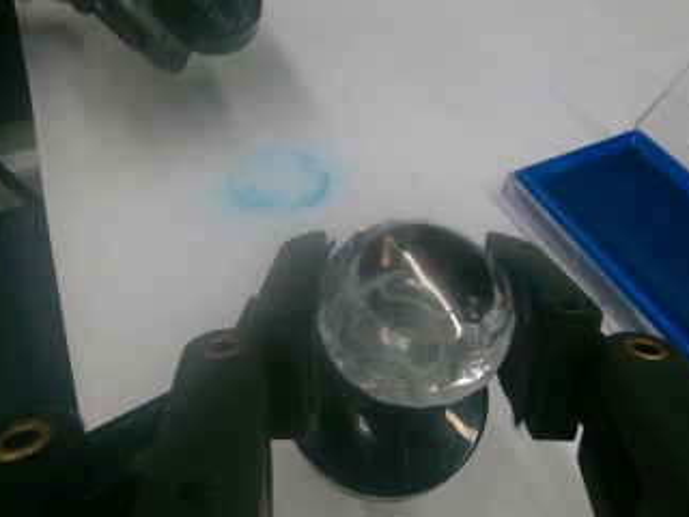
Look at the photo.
How wide does the hand have to open to take the faceted crystal-like knob? [cm]
roughly 3.5 centimetres
Find the distance between the faceted crystal-like knob and the camera. [cm]
roughly 8.4 centimetres
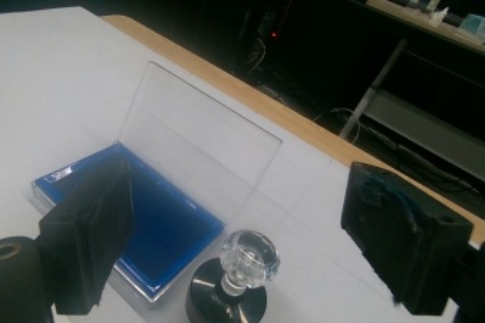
Find the distance between the faceted crystal-like knob at (250, 254) and the camera. [cm]
roughly 17.5 centimetres
